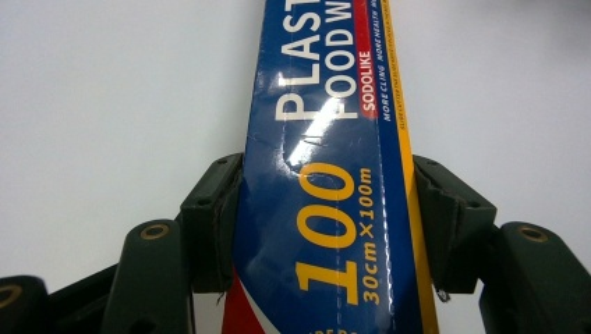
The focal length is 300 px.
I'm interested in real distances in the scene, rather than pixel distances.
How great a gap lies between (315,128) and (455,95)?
0.364 feet

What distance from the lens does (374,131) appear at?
0.308 ft

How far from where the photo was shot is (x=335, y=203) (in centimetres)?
8.4

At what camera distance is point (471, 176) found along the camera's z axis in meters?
0.14

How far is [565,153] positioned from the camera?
0.15 meters

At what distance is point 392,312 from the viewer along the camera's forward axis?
7.0cm

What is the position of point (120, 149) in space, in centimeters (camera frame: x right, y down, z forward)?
(-9.3, -0.9, 16.0)

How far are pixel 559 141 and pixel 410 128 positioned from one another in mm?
74

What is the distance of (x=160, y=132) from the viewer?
0.16 m

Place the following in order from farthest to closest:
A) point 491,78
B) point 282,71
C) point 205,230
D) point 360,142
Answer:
point 491,78 → point 282,71 → point 360,142 → point 205,230

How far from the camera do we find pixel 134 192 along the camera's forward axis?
5.83 inches

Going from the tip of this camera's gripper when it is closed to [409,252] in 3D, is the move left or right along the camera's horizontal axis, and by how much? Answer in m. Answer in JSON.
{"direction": "right", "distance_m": 0.020}

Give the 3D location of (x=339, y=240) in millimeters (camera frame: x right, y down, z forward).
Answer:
(11, 19, 79)

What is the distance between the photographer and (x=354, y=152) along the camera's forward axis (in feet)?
0.30

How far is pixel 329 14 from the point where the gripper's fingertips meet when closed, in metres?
0.08

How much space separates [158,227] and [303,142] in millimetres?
48

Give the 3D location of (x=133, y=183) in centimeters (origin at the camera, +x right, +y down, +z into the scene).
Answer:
(-8.1, 0.8, 15.1)

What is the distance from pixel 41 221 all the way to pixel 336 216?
0.15m

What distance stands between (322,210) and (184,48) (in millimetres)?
159

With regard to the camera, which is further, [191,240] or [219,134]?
[219,134]

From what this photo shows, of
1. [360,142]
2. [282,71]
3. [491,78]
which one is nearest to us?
[360,142]

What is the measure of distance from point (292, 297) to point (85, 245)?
0.12m

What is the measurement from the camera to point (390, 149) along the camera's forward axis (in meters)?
0.09

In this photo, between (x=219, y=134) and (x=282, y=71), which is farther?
(x=219, y=134)

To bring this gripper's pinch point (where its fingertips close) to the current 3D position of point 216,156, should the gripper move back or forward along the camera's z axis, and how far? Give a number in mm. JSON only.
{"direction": "forward", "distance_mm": 42}

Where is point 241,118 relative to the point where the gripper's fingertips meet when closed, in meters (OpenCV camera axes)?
(-0.039, -0.034, 0.051)

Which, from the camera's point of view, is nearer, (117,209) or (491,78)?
(117,209)
